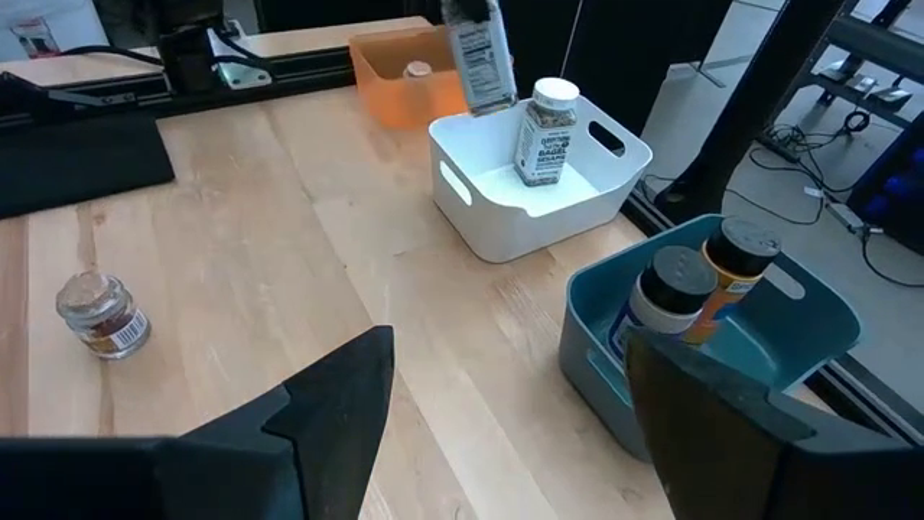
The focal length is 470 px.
<question>how far is the hand from the blue bin at column 784, row 334 at the finger tips
Report lengths in cm. No need to be exact.</question>
<answer>39 cm</answer>
<question>How big is the sideways gap from the hand to the white bin at column 511, row 218, and which way, in cm? No need to be exact.</question>
<answer>3 cm right</answer>
<question>How far are the fingers' ends from the small spice jar at column 104, row 318, in cm? No need to be exact.</question>
<answer>33 cm</answer>
<question>Going 50 cm along the direction the fingers point: short of the white bin at column 511, row 218 still?</question>
<answer>no</answer>
